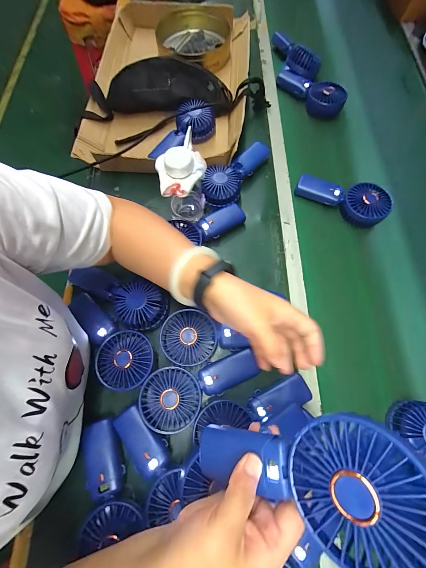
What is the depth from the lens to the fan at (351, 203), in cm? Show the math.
Edge pixels: (303, 174), (387, 216)
Physical size parallel to the image plane ≈ 19.4 cm
Apparent size = √((387 − 303)² + (216 − 174)²) = 94 px
Focal length ≈ 240 px
Distance from the camera = focal length × physical size ÷ apparent size = 240 × 19.4 ÷ 94 = 49.5 cm
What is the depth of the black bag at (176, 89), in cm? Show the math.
Edge pixels: (108, 90), (231, 93)
Physical size parallel to the image plane ≈ 27.3 cm
Apparent size = √((231 − 108)² + (93 − 90)²) = 123 px
Distance from the camera = focal length × physical size ÷ apparent size = 240 × 27.3 ÷ 123 = 53.3 cm
